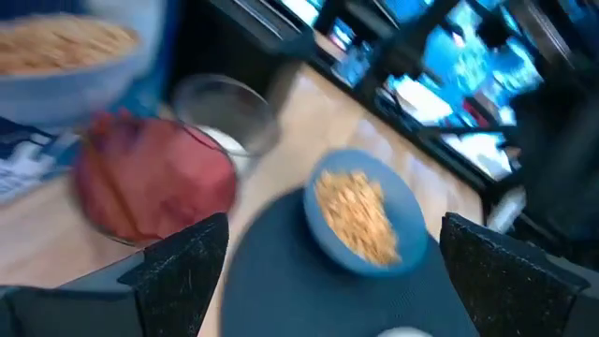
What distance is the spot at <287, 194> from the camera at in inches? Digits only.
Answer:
16.3
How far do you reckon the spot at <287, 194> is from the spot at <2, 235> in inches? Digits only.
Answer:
11.1
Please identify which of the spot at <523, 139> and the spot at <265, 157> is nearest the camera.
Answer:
spot at <523, 139>
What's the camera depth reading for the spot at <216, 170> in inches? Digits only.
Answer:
7.7
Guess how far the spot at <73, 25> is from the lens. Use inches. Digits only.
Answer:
8.7
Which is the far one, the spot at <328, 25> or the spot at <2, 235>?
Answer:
spot at <328, 25>
